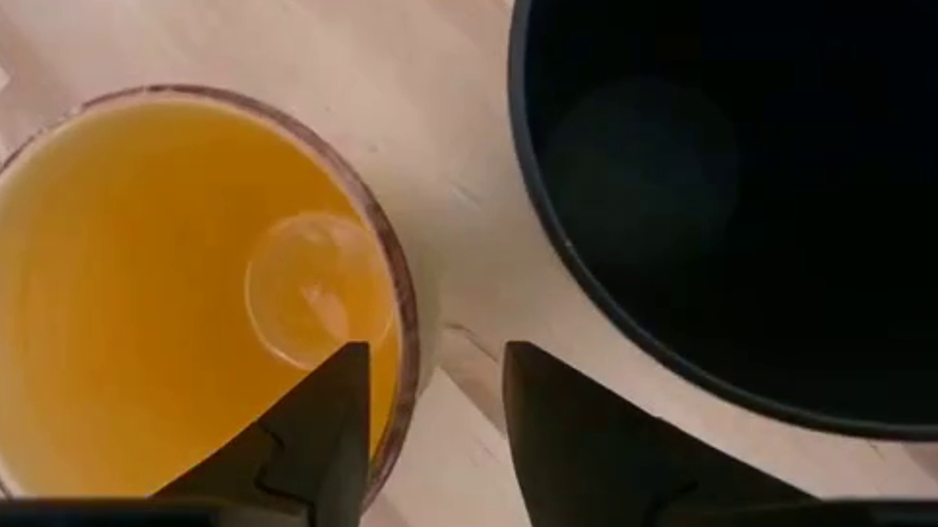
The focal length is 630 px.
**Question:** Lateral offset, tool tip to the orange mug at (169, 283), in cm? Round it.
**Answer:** 7 cm to the left

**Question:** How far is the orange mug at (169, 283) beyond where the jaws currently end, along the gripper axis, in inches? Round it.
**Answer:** 2 in

